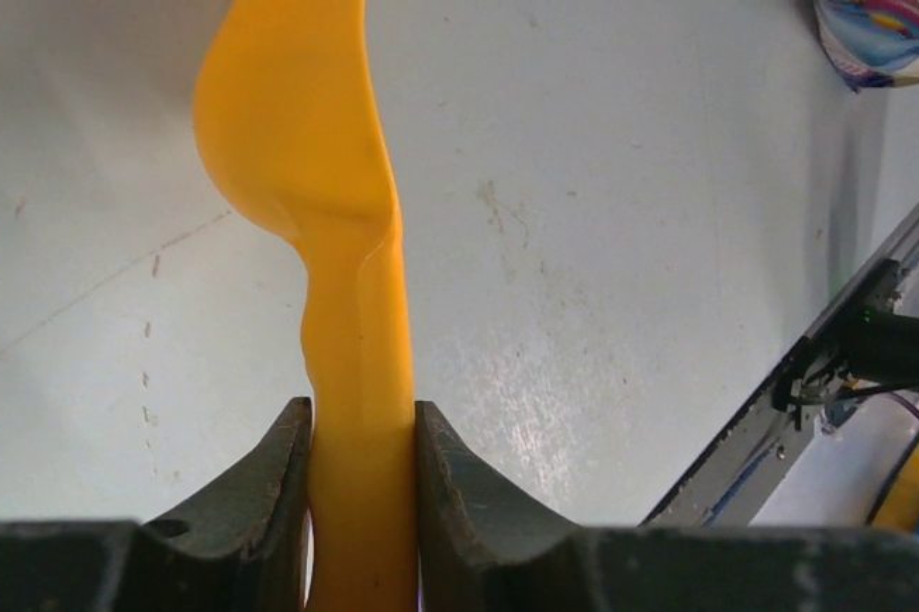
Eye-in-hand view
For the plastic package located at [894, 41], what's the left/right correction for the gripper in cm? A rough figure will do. right: 27 centimeters
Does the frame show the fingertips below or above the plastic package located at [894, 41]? below
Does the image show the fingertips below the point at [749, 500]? no
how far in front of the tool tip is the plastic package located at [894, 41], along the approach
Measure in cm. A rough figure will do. 23 centimeters
